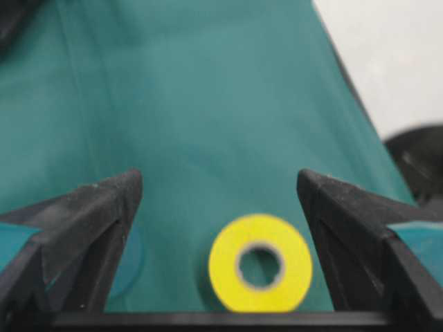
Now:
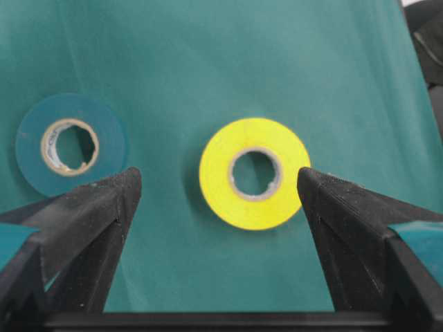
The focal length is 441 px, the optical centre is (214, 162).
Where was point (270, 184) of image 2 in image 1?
[275, 276]
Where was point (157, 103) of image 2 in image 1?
[169, 212]
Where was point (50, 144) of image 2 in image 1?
hidden
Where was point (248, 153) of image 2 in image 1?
[253, 248]
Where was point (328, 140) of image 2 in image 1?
hidden
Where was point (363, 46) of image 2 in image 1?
[341, 152]
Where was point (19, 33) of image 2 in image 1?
[54, 165]
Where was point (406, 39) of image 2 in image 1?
[377, 144]
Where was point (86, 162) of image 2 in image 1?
hidden
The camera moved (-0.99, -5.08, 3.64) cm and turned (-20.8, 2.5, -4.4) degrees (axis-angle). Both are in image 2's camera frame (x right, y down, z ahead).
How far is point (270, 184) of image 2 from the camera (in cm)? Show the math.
In image 1: (275, 276)
Lens distortion: small
Without the rotation = (275, 276) rotated by (20.8, -2.5, 4.4) degrees = (251, 117)
Disparity in y = 117 - 184 = -67 px
Pixels from centre = 117 - 162 = -45 px
Depth = (focal length * move down - pixels from centre * move ahead) / disparity = (441 * (-5.08) - (-45) * 3.64) / (-67) = (-2240.28 - (-163.8)) / (-67) = -2076.48 / (-67) = 31.0 cm
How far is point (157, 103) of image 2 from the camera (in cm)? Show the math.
In image 1: (169, 212)
Lens distortion: small
Without the rotation = (169, 212) rotated by (20.8, -2.5, 4.4) degrees = (150, 45)
Disparity in y = 45 - 103 = -58 px
Pixels from centre = 45 - 162 = -117 px
Depth = (focal length * move down - pixels from centre * move ahead) / disparity = (441 * (-5.08) - (-117) * 3.64) / (-58) = (-2240.28 - (-425.88)) / (-58) = -1814.4 / (-58) = 31.3 cm
